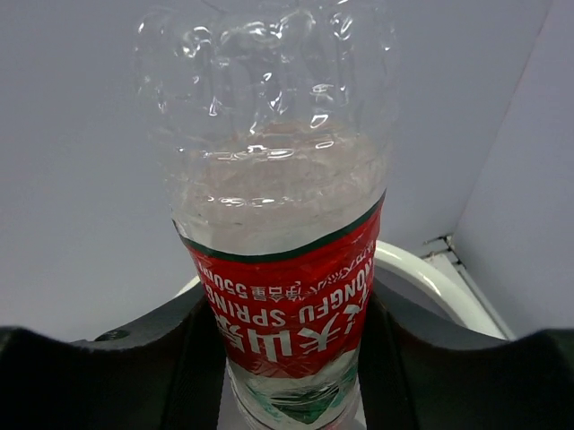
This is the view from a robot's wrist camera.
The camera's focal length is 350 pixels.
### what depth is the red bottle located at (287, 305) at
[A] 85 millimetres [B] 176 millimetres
A

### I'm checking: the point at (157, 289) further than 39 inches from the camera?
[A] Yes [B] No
B

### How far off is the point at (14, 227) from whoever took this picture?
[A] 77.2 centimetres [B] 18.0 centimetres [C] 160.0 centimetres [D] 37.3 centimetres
D

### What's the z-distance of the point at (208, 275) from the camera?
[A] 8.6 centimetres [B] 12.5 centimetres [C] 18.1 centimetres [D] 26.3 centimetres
A

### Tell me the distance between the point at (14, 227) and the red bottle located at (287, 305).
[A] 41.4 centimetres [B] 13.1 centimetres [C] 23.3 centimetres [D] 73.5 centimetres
A

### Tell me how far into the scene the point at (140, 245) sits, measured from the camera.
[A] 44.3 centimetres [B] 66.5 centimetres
A

